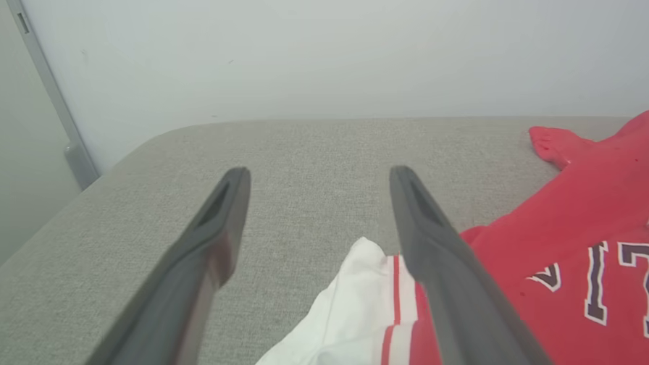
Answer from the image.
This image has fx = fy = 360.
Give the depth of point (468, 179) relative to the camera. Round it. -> approx. 13 inches
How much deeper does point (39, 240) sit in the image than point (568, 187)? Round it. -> approx. 3 inches
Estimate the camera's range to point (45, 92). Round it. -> approx. 28 inches
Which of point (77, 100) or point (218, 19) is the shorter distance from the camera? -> point (218, 19)
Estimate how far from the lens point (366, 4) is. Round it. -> approx. 22 inches
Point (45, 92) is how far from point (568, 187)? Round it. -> approx. 36 inches
